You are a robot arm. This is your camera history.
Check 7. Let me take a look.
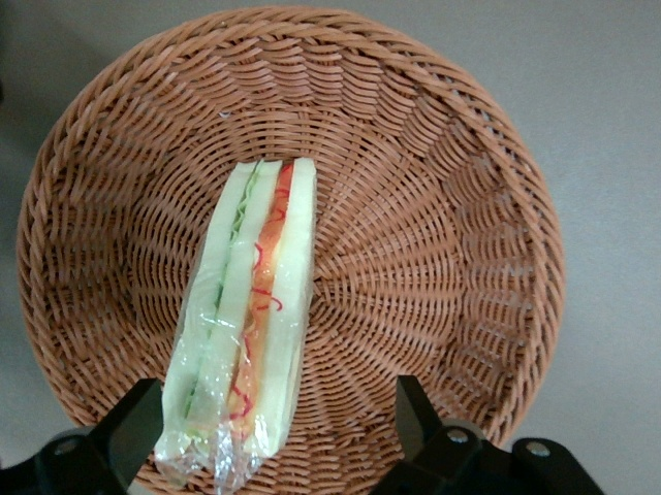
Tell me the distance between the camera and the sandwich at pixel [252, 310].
6.7 inches
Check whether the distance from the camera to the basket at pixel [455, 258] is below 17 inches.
yes
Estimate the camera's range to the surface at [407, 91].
7.7 inches
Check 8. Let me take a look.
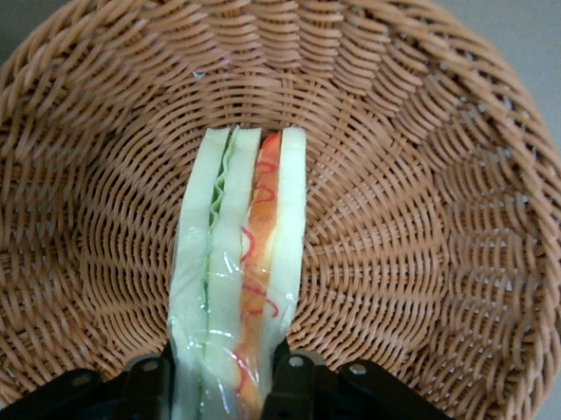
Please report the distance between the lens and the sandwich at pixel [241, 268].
5.2 inches
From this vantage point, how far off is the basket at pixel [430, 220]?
7.7 inches
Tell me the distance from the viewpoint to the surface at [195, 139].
7.8 inches
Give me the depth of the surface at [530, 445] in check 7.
4.0 inches
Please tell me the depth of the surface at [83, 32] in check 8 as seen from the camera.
6.0 inches
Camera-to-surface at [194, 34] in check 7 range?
7.5 inches
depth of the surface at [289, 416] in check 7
6.5 inches
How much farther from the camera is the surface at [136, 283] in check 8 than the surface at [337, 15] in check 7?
1.4 inches
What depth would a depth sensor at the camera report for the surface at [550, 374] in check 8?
6.4 inches
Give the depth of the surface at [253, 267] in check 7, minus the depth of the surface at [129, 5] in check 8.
1.2 inches
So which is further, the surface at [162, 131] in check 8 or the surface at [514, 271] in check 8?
the surface at [162, 131] in check 8
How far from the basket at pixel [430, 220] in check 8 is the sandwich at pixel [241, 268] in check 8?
4.5 inches
